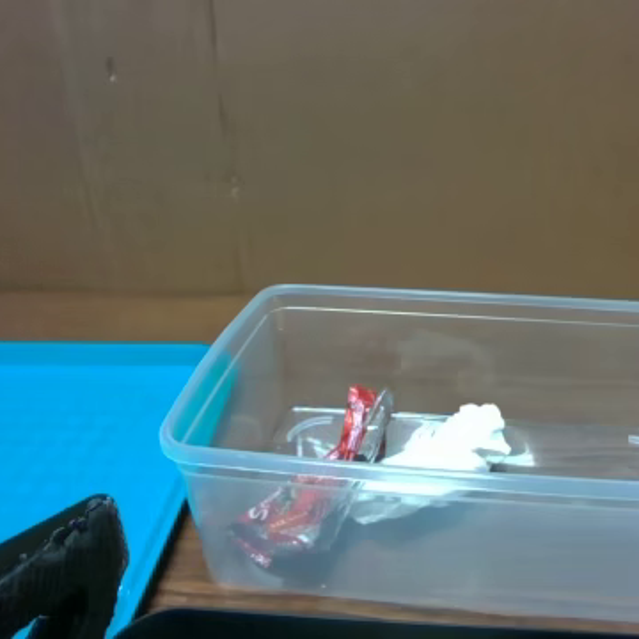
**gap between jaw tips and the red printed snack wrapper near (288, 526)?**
Close to 19.4cm.

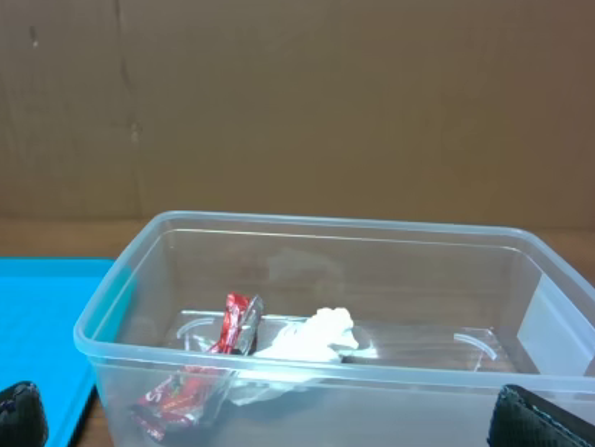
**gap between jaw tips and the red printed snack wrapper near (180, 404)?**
Close to 19.2cm.

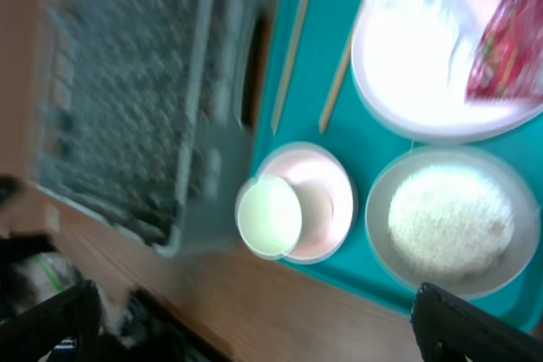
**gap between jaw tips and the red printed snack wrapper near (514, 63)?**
Close to 29.4cm.

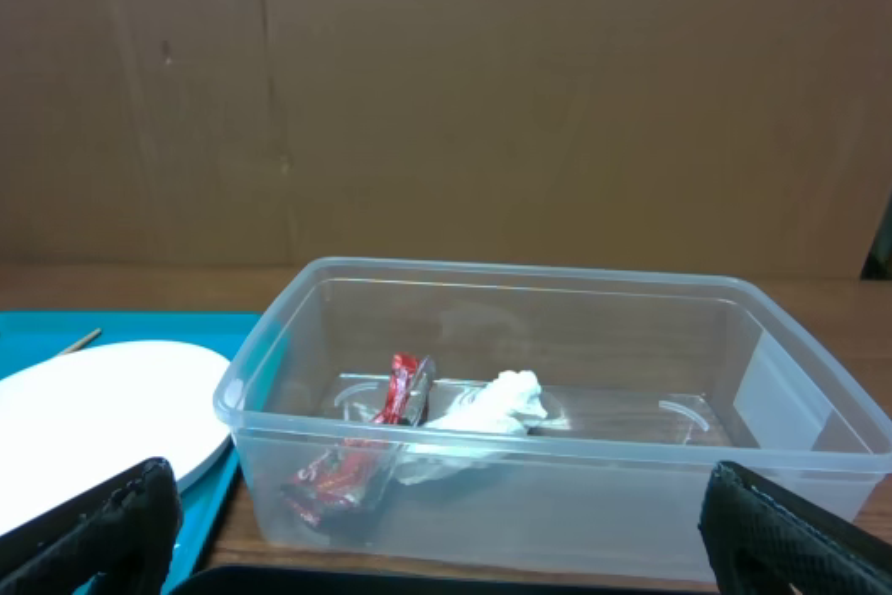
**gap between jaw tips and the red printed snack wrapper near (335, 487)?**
Close to 19.3cm.

